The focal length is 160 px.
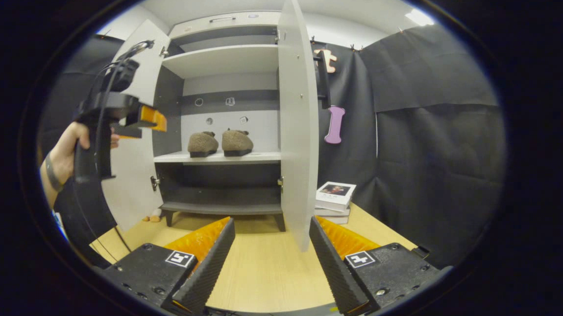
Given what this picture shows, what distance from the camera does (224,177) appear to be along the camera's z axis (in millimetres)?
729

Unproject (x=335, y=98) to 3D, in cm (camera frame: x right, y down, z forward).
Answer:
(41.4, -50.9, 106.2)

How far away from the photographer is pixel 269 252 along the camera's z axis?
0.402 m

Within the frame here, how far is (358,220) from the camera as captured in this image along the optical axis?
0.615 m

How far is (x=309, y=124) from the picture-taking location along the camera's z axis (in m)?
0.236

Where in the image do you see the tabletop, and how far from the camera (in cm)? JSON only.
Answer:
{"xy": [260, 272], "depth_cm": 31.0}

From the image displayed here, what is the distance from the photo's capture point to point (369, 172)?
3.720 feet

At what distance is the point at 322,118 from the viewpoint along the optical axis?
1076 mm

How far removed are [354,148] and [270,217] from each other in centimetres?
86.4

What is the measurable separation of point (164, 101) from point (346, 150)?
3.904 feet

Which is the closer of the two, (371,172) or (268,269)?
(268,269)

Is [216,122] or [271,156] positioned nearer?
[271,156]

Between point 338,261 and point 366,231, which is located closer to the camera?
point 338,261

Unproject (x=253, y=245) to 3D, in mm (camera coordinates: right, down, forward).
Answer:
(-88, 326, 431)

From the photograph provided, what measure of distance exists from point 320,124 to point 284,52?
77.9 cm

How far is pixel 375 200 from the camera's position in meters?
1.132

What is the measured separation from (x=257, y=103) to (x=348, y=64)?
3.163ft

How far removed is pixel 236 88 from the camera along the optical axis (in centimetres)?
68.9

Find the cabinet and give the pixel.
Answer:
(224, 19)
